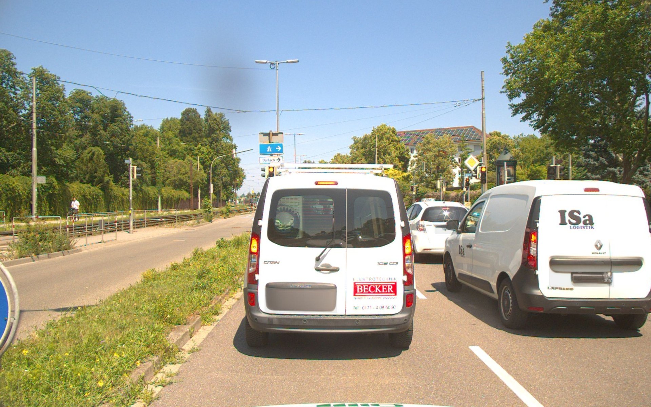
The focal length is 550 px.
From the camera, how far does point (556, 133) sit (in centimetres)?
4671

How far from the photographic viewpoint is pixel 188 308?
6.49 meters

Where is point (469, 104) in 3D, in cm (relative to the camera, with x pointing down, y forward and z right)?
(-714, 4293, 1083)

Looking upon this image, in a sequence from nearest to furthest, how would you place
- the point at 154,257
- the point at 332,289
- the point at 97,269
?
the point at 332,289
the point at 97,269
the point at 154,257

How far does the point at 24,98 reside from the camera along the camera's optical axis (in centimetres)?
4148

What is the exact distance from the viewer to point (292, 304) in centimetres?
544

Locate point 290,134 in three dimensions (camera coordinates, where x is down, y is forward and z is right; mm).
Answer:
(-6976, 61149, -4461)

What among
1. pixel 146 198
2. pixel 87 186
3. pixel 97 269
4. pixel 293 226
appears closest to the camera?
pixel 293 226

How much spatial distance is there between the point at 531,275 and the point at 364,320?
7.70ft

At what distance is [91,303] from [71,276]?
378cm

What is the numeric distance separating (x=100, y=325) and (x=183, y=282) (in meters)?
3.03

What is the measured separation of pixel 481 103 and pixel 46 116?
33381mm

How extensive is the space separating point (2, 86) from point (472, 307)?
45.8 meters

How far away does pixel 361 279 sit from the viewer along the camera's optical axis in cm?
520

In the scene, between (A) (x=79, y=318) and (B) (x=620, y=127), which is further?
(B) (x=620, y=127)

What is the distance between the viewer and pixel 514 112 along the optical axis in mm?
46879

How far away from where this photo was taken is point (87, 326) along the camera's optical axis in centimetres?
570

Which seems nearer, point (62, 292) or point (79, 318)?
point (79, 318)

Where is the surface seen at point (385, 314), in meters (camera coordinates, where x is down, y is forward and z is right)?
(1.05, 5.27, 0.53)

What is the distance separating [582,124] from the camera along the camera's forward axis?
4342 cm

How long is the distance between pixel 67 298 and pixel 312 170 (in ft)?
16.6

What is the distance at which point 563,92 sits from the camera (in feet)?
127

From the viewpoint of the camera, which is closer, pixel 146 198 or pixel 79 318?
pixel 79 318
